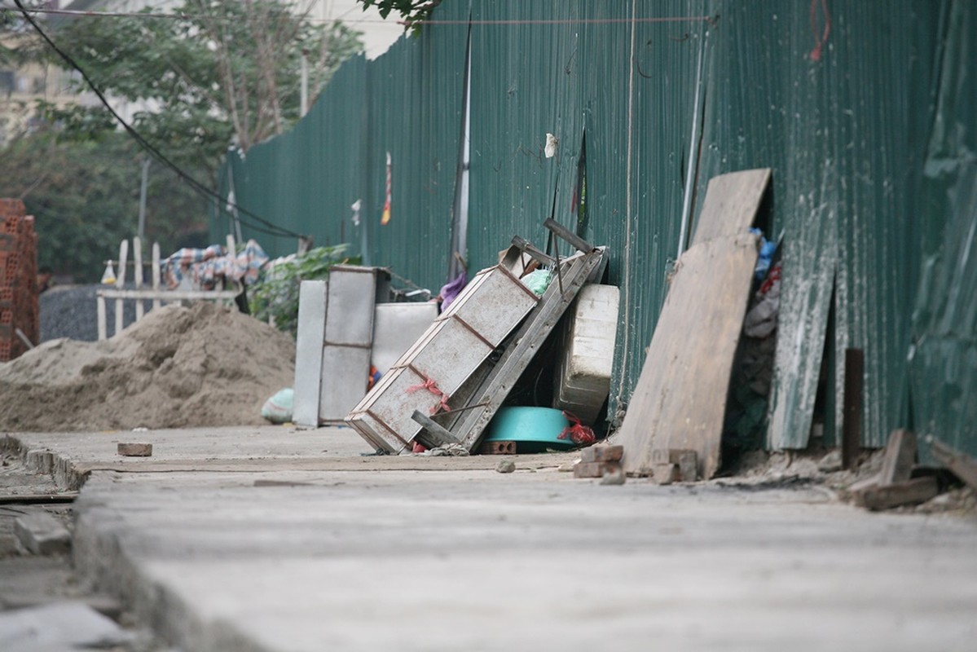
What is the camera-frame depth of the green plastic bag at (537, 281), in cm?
1854.7
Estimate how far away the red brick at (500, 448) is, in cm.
1753.1
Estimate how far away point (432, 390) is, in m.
17.766
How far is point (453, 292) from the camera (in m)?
23.969
